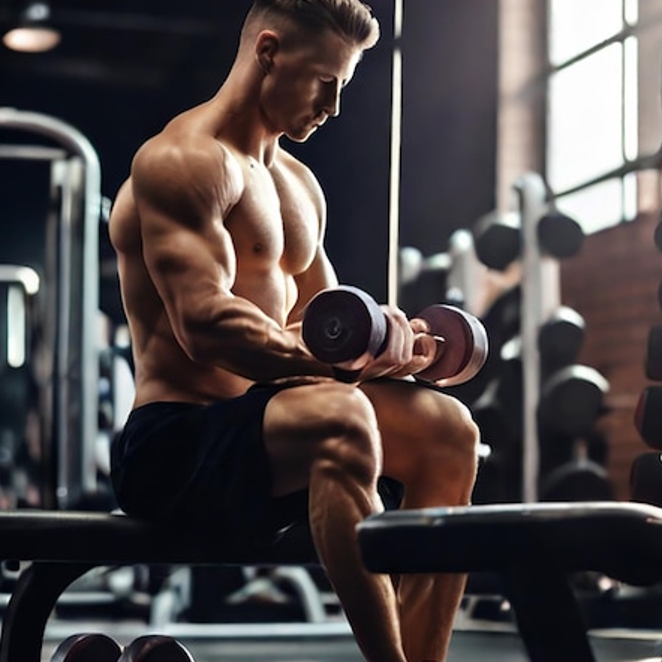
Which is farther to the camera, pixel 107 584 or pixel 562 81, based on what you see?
pixel 562 81

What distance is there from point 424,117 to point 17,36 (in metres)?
2.67

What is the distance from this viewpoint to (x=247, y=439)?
1986mm

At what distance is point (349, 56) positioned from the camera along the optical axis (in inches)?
86.9

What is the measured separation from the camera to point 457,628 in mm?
5126

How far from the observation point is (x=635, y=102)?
704 centimetres

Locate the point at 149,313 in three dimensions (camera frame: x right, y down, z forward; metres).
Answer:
(-0.27, -0.03, 2.20)

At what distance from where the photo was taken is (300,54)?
220cm

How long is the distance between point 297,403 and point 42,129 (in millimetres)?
3633

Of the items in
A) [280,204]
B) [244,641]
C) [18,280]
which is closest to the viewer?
[280,204]

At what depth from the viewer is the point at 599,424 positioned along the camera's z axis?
23.4 feet

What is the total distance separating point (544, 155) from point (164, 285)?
20.9 feet

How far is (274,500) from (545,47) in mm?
6592

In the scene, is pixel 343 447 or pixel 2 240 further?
pixel 2 240

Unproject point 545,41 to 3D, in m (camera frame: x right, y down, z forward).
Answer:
(1.21, -1.63, 8.26)

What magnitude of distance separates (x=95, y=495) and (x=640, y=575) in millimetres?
4111

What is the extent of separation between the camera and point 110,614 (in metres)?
5.97

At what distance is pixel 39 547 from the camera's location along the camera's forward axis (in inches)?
81.1

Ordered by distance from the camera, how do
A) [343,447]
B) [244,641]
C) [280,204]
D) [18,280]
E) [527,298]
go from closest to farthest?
[343,447], [280,204], [244,641], [527,298], [18,280]

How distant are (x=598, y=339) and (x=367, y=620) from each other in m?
5.66

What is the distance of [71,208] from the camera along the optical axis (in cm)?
543

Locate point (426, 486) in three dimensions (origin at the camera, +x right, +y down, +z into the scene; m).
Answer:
(0.14, 0.22, 2.12)

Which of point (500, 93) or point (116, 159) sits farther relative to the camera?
point (116, 159)
